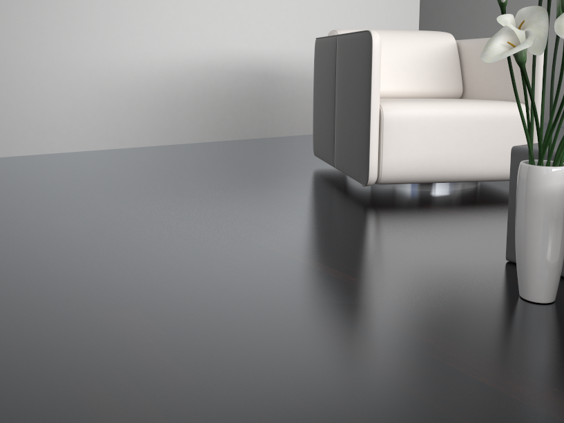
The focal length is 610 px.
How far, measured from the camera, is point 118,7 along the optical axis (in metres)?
3.48

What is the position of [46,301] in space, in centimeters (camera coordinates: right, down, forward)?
(-51, 19, 138)

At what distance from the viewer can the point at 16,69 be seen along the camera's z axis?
3.24 metres

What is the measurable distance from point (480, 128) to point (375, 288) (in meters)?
1.19

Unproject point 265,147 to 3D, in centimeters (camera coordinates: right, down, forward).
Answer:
(-10, -40, 381)

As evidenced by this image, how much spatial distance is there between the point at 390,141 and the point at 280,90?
2.08 metres

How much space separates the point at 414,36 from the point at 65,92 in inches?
77.4

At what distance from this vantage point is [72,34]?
337 centimetres

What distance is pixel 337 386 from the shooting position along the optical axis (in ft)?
3.43

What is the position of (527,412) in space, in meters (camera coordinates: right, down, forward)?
(0.38, 0.30, 0.97)

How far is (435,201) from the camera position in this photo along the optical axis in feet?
7.77

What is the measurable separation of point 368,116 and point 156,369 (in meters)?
1.47

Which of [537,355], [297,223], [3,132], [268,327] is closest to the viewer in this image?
[537,355]

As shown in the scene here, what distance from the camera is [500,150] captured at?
243 centimetres

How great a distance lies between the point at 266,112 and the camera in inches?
167

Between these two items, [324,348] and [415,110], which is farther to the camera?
[415,110]

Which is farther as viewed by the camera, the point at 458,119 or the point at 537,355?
the point at 458,119

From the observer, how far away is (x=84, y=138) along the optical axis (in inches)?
140

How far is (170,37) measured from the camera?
3711mm

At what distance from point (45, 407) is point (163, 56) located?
9.94 feet

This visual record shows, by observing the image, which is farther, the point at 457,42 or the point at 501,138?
the point at 457,42

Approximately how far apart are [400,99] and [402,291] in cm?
127

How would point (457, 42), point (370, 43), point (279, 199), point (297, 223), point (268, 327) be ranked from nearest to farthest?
point (268, 327) → point (297, 223) → point (370, 43) → point (279, 199) → point (457, 42)
